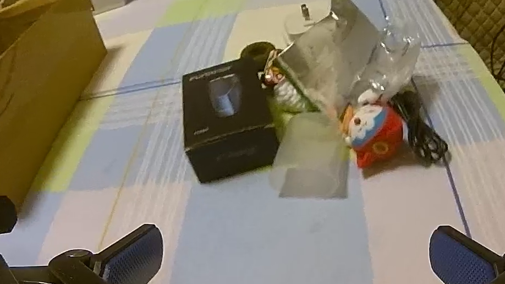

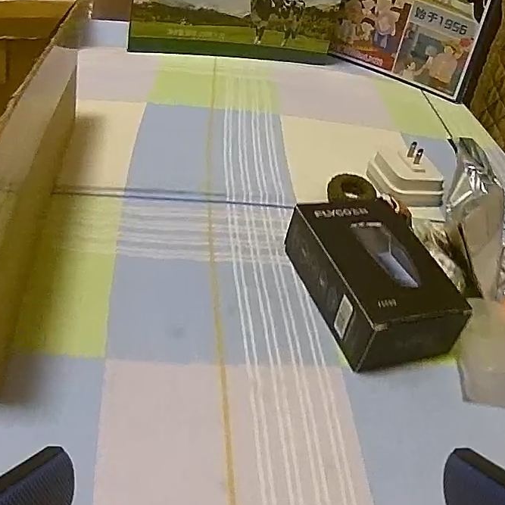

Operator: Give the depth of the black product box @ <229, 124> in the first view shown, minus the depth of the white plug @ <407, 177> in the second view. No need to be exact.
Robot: -153 mm
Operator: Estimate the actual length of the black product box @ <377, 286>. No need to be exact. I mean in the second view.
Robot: approximately 138 mm
